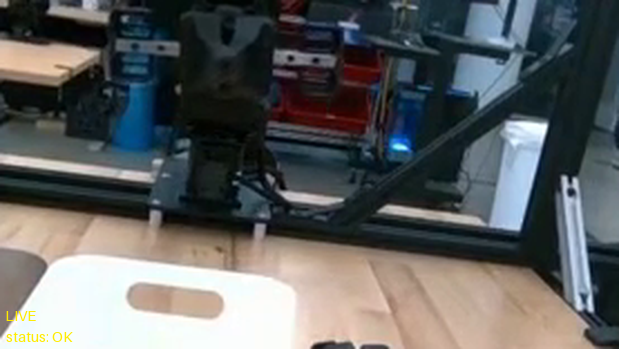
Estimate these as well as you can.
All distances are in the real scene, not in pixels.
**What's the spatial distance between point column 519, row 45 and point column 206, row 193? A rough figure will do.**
4.0 meters

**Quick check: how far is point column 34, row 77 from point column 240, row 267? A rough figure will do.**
1.6 meters

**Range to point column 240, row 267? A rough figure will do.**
0.7 meters

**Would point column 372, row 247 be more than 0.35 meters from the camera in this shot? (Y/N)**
Y

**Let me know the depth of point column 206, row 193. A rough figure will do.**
0.8 meters

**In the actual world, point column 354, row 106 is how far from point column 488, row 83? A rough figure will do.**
0.9 meters

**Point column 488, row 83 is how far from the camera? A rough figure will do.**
4.6 meters

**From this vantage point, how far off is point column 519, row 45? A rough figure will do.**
4.4 meters

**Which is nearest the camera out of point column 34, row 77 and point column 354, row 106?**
point column 34, row 77

